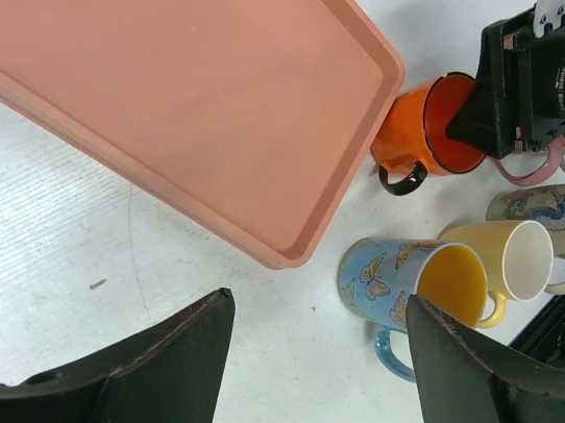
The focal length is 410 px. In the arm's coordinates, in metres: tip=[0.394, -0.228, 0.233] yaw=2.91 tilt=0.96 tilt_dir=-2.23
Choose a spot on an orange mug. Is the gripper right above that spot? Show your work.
Orange mug: pixel (411, 146)
Going straight down, the gripper lands at: (194, 264)
Offset right in the picture ≈ 0.172 m
Offset up in the picture ≈ 0.103 m
Picture right, in the arm's axes = (cos(yaw), sin(yaw)) = (cos(2.91), sin(2.91)) = (-0.973, 0.230)
Picture up, in the arm's axes = (-sin(yaw), cos(yaw)) = (-0.230, -0.973)
Move = offset right × picture right + offset up × picture up = 0.172 × (-0.973, 0.230) + 0.103 × (-0.230, -0.973) = (-0.191, -0.061) m
New position = tip + move = (0.394, -0.228) + (-0.191, -0.061) = (0.203, -0.289) m
Length of the move = √((-0.191)² + (-0.061)²) = 0.201 m
Lined up (within 0.02 m)? 0.201 ≥ 0.02, so no
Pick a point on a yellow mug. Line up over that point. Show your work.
Yellow mug: pixel (524, 273)
Going straight down, the gripper lands at: (194, 264)
Offset right in the picture ≈ 0.320 m
Offset up in the picture ≈ -0.013 m
Picture right, in the arm's axes = (cos(yaw), sin(yaw)) = (cos(2.91), sin(2.91)) = (-0.973, 0.230)
Picture up, in the arm's axes = (-sin(yaw), cos(yaw)) = (-0.230, -0.973)
Move = offset right × picture right + offset up × picture up = 0.320 × (-0.973, 0.230) + (-0.013) × (-0.230, -0.973) = (-0.308, 0.086) m
New position = tip + move = (0.394, -0.228) + (-0.308, 0.086) = (0.086, -0.142) m
Length of the move = √((-0.308)² + 0.086²) = 0.320 m
Lined up before the move (within 0.02 m)? 0.320 ≥ 0.02, so no
